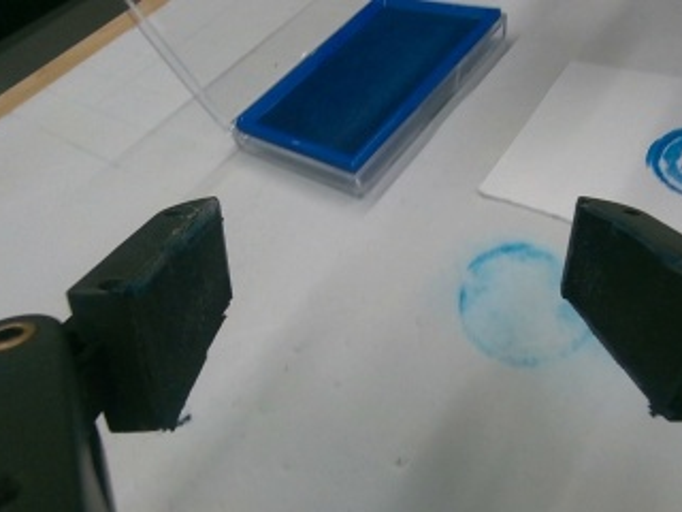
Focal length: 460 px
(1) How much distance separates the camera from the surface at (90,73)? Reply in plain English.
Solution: From the look of it, the surface at (90,73) is 370 millimetres from the camera.
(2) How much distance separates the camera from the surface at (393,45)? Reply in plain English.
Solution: From the look of it, the surface at (393,45) is 254 millimetres from the camera.
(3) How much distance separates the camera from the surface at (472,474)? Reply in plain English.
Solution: From the look of it, the surface at (472,474) is 132 millimetres from the camera.
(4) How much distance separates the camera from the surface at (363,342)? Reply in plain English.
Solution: From the look of it, the surface at (363,342) is 167 millimetres from the camera.
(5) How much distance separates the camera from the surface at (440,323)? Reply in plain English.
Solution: From the look of it, the surface at (440,323) is 163 millimetres from the camera.
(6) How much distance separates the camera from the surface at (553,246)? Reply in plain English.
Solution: From the look of it, the surface at (553,246) is 169 millimetres from the camera.
